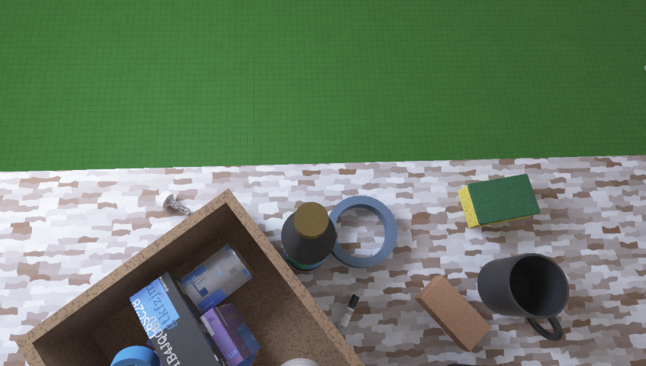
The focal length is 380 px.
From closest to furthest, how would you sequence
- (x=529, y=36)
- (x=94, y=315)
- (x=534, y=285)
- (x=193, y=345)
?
(x=193, y=345)
(x=94, y=315)
(x=534, y=285)
(x=529, y=36)

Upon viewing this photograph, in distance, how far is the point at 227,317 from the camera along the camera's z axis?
45.2 cm

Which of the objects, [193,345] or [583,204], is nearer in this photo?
[193,345]

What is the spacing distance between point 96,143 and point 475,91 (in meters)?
1.320

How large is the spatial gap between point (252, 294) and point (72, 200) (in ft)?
0.956

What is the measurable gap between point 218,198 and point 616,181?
0.611 meters

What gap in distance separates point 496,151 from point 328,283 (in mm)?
1026

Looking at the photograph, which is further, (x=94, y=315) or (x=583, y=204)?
(x=583, y=204)

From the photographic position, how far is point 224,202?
442mm

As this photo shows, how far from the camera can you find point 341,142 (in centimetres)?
131.2

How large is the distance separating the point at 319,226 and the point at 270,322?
0.825ft

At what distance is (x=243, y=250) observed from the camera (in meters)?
0.543

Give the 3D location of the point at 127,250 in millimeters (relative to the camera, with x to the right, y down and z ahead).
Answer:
(-272, 94, 536)

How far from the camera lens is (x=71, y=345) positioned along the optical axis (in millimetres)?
445

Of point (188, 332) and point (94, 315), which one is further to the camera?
point (94, 315)

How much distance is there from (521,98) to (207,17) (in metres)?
1.189

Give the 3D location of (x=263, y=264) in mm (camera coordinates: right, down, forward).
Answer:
(-83, 115, 539)

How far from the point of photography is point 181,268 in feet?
1.741

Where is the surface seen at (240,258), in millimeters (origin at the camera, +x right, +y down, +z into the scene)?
(-101, 92, 470)

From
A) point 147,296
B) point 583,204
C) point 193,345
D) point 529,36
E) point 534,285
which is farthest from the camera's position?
point 529,36

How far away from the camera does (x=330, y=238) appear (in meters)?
0.399

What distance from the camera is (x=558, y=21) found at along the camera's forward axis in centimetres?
151.2

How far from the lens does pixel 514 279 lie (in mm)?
554
